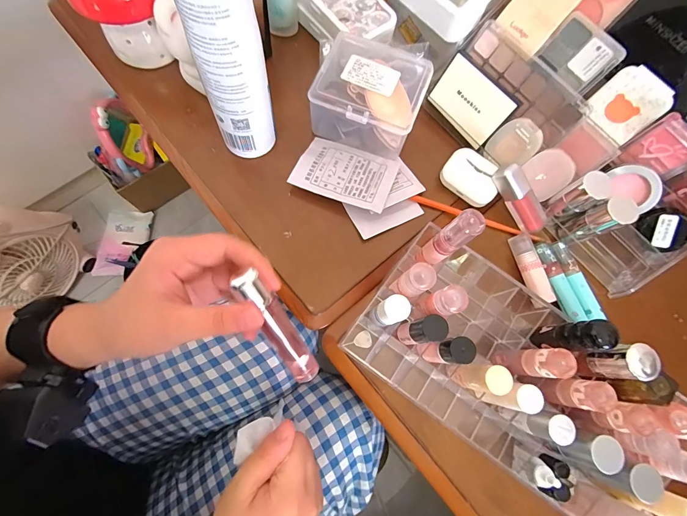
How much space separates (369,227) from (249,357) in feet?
0.566

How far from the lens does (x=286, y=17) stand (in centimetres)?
38.6

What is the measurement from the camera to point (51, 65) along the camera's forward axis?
54.0 centimetres

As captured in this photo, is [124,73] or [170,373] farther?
[124,73]

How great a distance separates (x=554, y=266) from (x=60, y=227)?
82.0cm

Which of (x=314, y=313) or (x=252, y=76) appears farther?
(x=314, y=313)

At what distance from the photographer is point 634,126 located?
1.006 feet

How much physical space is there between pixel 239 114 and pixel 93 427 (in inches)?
13.26

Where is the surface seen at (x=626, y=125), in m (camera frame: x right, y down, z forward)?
(0.254, -0.119, 0.309)

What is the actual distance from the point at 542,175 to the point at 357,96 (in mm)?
195

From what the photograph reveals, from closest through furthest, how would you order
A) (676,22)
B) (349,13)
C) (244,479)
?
(244,479), (676,22), (349,13)

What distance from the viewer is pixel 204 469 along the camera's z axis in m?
0.353

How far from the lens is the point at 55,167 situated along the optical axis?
0.670m

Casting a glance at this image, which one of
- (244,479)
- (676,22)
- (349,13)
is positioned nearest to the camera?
(244,479)

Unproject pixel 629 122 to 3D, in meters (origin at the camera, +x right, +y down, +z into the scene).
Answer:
(0.254, -0.120, 0.307)

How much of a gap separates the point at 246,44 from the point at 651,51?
1.112ft

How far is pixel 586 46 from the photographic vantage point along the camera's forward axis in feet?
1.020

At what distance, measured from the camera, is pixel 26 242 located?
0.610 meters

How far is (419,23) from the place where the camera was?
35.7cm

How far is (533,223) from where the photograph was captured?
0.340 metres

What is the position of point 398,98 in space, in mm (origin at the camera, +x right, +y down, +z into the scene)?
(51, -147, 318)

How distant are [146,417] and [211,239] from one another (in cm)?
24.1

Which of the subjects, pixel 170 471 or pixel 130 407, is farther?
pixel 170 471
